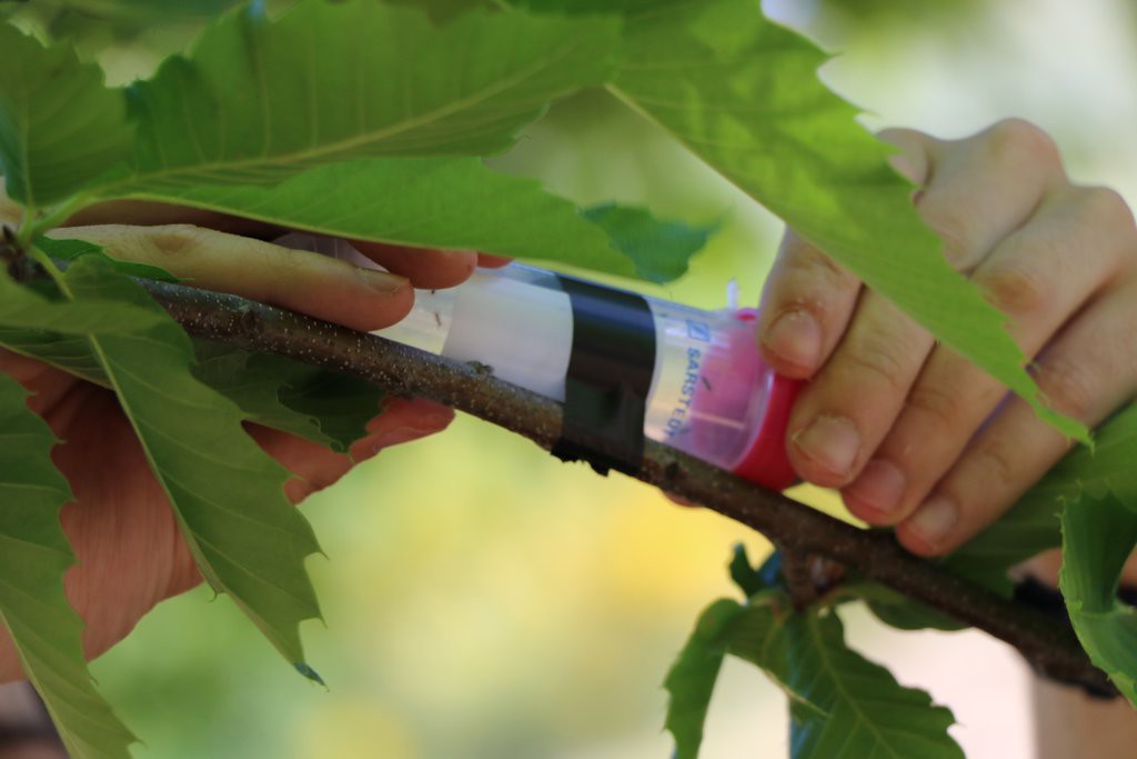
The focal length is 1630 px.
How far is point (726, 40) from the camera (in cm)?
21.0
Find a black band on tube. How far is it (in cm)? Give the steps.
Position in the image: (607, 378)
Edges: (603, 473), (610, 289)
Span in pixels = sqrt((610 - 603)^2 + (473 - 289)^2) = 184 px
True span ≈ 3.4 cm
Depth = focal length * true span / span in pixels = 1630 * 3.4 / 184 = 30.1 cm
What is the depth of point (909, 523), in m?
0.323
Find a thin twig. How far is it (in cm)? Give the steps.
Position in the image: (654, 466)
Edges: (142, 281), (1104, 677)
Span in pixels = sqrt((1104 - 142)^2 + (677 - 281)^2) = 1040 px
True span ≈ 18.7 cm
Depth = focal length * true span / span in pixels = 1630 * 18.7 / 1040 = 29.3 cm
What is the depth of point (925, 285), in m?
0.223
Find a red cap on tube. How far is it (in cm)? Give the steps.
Position in the image: (770, 429)
Edges: (756, 313), (770, 486)
Span in pixels = sqrt((770 - 756)^2 + (486 - 313)^2) = 174 px
True span ≈ 3.5 cm
Depth = focal length * true span / span in pixels = 1630 * 3.5 / 174 = 32.8 cm
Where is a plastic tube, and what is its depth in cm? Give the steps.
Position in the image: (682, 385)
Edges: (282, 243), (787, 421)
Span in pixels = sqrt((787 - 282)^2 + (421 - 243)^2) = 535 px
True span ≈ 10.5 cm
Depth = focal length * true span / span in pixels = 1630 * 10.5 / 535 = 32.0 cm
